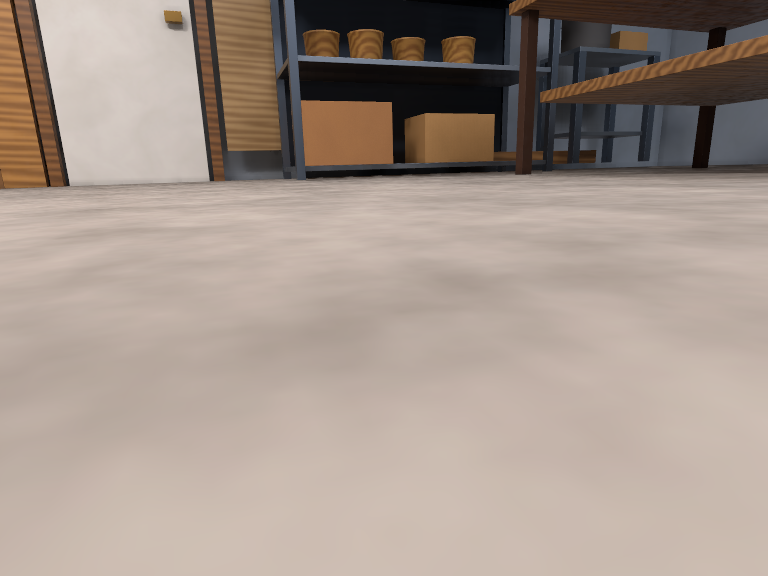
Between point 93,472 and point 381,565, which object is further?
point 93,472

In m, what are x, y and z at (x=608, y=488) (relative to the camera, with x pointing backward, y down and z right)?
(-0.074, 0.031, 0.035)

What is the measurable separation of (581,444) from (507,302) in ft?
0.31

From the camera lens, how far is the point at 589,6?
2260mm

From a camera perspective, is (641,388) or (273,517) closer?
(273,517)

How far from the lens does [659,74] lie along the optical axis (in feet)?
5.65

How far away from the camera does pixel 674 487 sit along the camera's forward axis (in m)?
0.07

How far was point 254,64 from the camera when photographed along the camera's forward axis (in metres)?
3.15

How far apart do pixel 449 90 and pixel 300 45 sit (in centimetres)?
114.4

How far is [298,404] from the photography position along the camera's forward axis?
10.3 centimetres

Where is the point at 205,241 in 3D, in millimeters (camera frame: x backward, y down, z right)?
(-358, -35, -136)

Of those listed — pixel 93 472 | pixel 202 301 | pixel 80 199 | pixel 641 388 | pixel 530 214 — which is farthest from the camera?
pixel 80 199

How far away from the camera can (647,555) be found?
0.06 m

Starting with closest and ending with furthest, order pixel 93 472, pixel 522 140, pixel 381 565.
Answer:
pixel 381 565
pixel 93 472
pixel 522 140

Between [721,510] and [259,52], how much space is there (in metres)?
3.58

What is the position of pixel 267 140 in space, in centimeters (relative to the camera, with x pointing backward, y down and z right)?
(-327.8, -103.0, -81.3)

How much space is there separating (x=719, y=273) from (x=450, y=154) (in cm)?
298.1

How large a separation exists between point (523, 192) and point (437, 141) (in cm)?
226.1

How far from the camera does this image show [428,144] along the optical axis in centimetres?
298.5

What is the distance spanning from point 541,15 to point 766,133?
102.91 inches

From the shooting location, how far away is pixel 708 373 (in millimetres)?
112

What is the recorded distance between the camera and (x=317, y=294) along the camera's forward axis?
0.638 feet

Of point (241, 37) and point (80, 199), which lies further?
point (241, 37)
